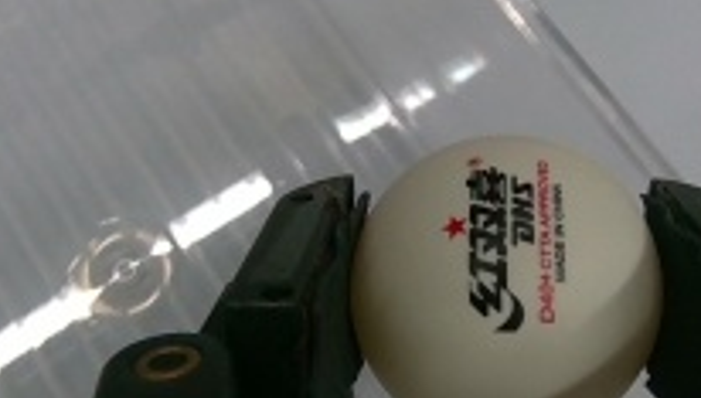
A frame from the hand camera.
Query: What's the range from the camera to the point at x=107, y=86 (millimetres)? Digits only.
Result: 195
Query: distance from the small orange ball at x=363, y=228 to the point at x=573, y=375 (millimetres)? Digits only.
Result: Can't see any small orange ball.
